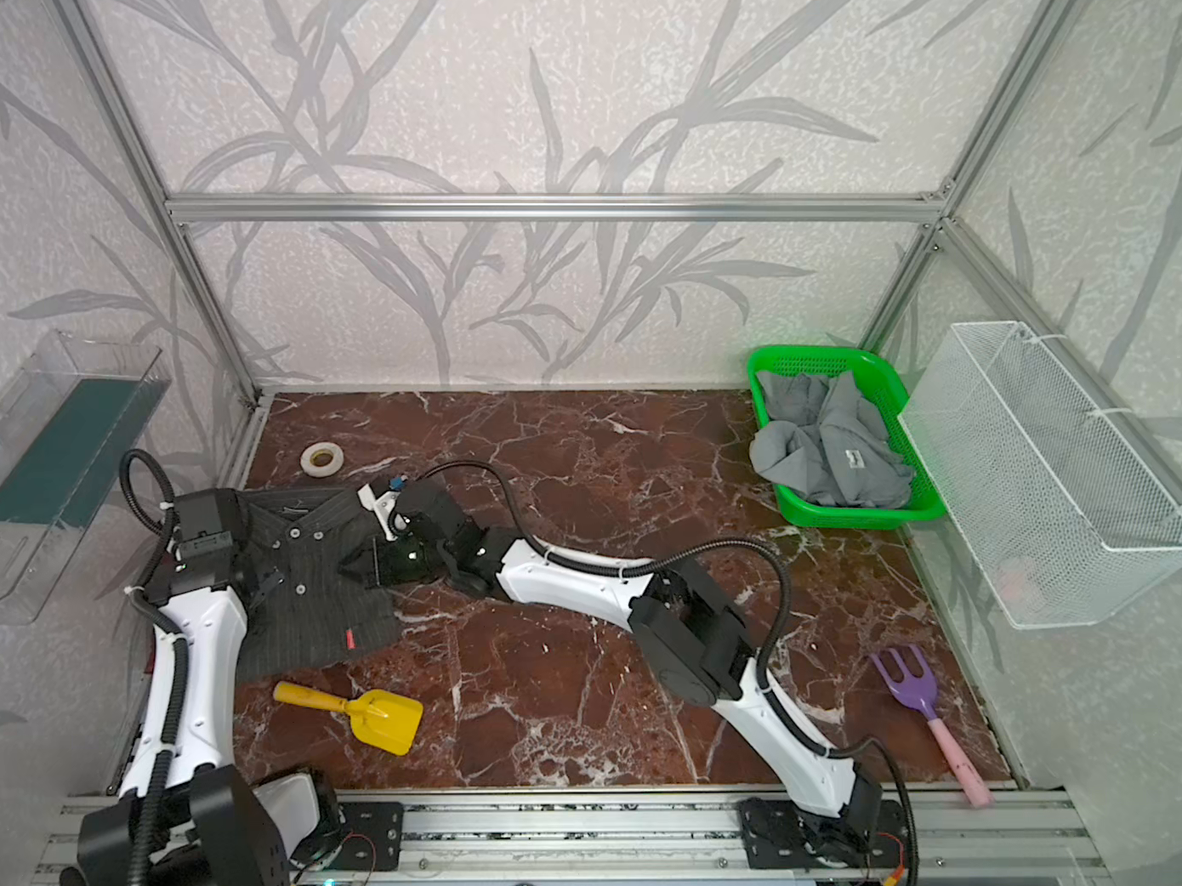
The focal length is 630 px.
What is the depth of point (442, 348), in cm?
122.3
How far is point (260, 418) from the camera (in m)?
1.233
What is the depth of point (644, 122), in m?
0.902
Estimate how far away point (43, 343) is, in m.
0.773
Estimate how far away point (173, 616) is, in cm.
52.6
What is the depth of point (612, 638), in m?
0.921
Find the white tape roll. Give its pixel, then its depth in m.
(324, 458), 1.132 m
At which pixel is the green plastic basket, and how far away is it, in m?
(838, 449), 1.048 m
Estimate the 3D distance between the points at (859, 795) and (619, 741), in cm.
28.6
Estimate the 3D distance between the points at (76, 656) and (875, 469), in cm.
120.9
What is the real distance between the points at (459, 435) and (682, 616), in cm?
64.5
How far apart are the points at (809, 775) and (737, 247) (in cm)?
79.6
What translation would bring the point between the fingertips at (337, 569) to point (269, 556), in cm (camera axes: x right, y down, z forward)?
-8.8, -2.0, -1.2
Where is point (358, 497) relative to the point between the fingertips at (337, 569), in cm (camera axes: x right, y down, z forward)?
3.2, -10.0, -1.2
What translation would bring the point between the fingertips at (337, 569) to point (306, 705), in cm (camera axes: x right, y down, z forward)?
-3.6, 18.1, -1.8
